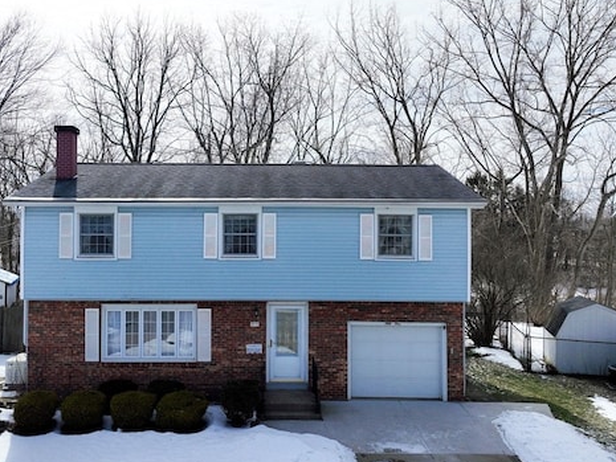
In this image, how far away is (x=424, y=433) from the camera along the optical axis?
11401 millimetres

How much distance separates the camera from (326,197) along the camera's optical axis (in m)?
13.1

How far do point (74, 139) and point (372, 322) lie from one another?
31.6 feet

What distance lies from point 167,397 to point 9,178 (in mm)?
28136

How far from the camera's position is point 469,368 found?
16780mm

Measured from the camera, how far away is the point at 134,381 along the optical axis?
41.8 feet

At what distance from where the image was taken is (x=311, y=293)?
13012 mm

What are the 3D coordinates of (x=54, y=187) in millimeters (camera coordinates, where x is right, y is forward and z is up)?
(-6655, 13068, 1151)

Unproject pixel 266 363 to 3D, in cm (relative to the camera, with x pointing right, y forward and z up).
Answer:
(-106, 1316, -340)

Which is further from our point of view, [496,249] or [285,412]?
[496,249]

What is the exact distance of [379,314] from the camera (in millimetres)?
13475

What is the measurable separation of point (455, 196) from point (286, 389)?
6.49 m

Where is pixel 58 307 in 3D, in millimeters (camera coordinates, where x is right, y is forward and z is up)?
(-6304, 12582, -1946)

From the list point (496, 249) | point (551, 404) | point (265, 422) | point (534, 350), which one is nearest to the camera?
point (265, 422)

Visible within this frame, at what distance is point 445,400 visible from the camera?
13.6m

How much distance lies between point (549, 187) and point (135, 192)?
21.3 m

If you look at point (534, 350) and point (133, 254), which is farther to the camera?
point (534, 350)

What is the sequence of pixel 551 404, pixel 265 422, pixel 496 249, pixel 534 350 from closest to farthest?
pixel 265 422
pixel 551 404
pixel 534 350
pixel 496 249

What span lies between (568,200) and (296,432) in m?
23.5

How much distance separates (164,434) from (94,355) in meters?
3.35

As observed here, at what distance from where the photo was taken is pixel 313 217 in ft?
42.9

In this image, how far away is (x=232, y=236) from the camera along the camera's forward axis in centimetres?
1298

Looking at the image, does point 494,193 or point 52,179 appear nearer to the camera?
point 52,179
